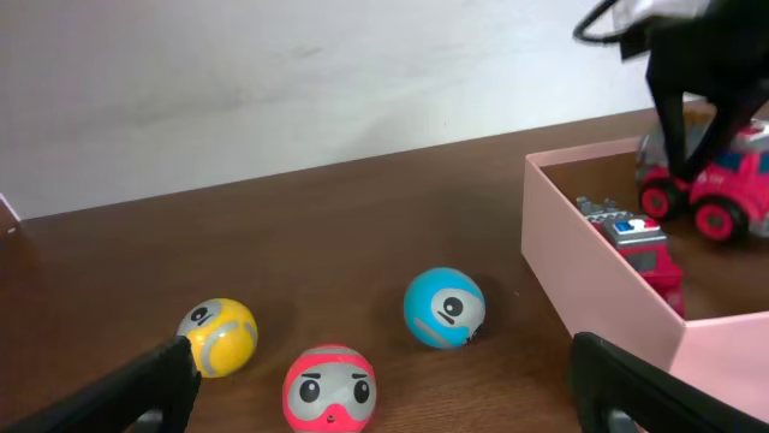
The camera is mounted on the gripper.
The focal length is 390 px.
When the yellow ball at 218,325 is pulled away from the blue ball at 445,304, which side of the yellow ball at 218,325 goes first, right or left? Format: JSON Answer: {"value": "left"}
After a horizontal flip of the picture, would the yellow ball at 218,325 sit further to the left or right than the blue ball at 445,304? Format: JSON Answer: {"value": "right"}
